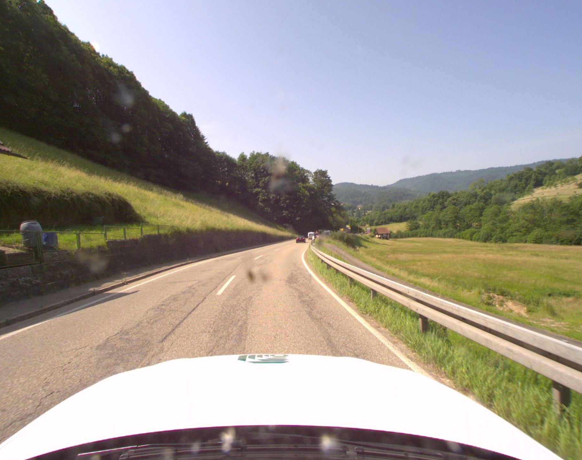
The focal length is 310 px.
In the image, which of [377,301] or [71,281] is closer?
[377,301]

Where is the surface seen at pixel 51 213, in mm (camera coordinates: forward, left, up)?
(14031, 11740, 817)

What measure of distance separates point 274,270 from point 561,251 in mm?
100791

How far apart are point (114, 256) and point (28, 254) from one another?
4.99 meters

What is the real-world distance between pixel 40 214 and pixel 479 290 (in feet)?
111

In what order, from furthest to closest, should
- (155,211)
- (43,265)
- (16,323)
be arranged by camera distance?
1. (155,211)
2. (43,265)
3. (16,323)

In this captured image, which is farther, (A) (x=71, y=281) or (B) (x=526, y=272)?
(B) (x=526, y=272)

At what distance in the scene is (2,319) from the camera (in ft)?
17.7

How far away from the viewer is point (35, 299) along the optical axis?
7259 mm

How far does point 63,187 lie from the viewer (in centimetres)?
1778

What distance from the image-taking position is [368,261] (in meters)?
42.7

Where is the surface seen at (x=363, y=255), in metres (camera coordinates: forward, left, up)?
(47.72, -10.44, -3.79)

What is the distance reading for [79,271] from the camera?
9.77m

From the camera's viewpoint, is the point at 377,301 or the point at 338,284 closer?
the point at 377,301

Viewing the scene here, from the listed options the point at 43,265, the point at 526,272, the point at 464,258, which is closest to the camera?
the point at 43,265

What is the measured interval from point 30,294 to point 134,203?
16814 millimetres

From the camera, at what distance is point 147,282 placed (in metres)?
10.7

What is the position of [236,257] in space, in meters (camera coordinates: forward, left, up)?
(22.65, 4.12, -2.01)

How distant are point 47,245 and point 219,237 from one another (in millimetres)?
22553

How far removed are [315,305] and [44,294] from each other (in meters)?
7.29

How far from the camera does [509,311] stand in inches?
1039

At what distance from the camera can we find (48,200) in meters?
13.8

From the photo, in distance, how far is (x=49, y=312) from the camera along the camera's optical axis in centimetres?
639
